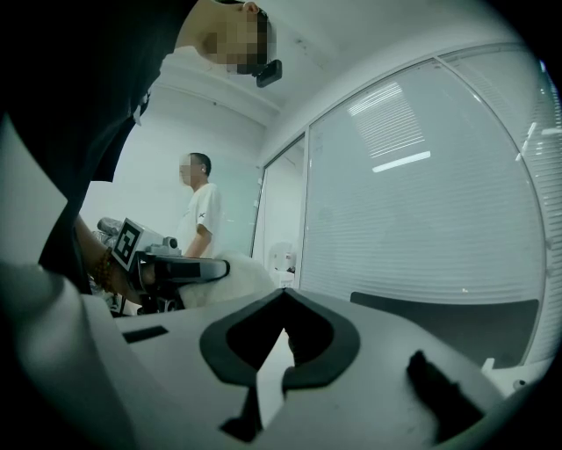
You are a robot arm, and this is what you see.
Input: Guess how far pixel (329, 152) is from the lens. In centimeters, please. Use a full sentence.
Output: Measured from the camera, pixel (329, 152) is 87.9 cm away.
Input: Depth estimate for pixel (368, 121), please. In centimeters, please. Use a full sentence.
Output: The camera is separated from pixel (368, 121) by 63.0 cm.
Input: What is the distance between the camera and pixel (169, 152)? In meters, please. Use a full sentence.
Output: The range from the camera to pixel (169, 152) is 1.326 m.
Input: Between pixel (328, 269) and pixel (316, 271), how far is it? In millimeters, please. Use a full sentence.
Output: The straight-line distance between pixel (316, 271) and pixel (328, 269) is 92 mm.
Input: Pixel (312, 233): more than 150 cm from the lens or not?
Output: no
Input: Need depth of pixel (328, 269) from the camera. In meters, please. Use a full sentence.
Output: Relative to the camera, pixel (328, 269) sits at a depth of 0.712 m.
